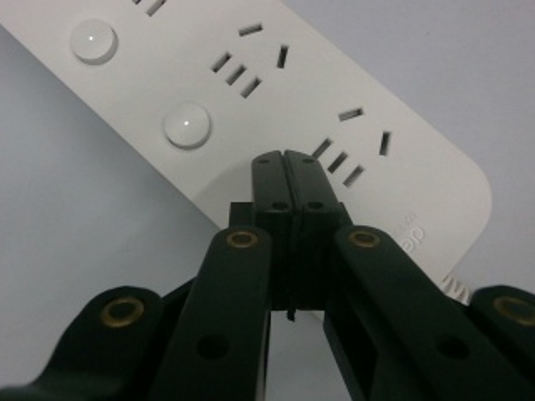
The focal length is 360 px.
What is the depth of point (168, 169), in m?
0.11
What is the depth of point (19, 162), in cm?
14.7
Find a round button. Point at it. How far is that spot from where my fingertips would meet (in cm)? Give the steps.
Where the fingertips would meet: at (273, 185), depth ≈ 10.8 cm
Round button: at (94, 37), depth ≈ 11.8 cm
Ahead = object depth − fingertip depth = 11.8 − 10.8 = 1.0 cm
Right of the fingertips ≈ -5.8 cm
Down from the fingertips ≈ -4.9 cm
Distance = √(ahead² + right² + down²) = √(1.0² + (-5.8)² + (-4.9)²) = 7.7 cm
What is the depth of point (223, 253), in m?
0.07
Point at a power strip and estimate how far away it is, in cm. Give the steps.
Position in the image: (214, 79)
Edges: (178, 188), (310, 28)
Apparent size = √((310 − 178)² + (188 − 28)²) = 207 px
Real size ≈ 6.7 cm
Distance = focal length × real size ÷ apparent size = 360 × 6.7 ÷ 207 = 11.7 cm
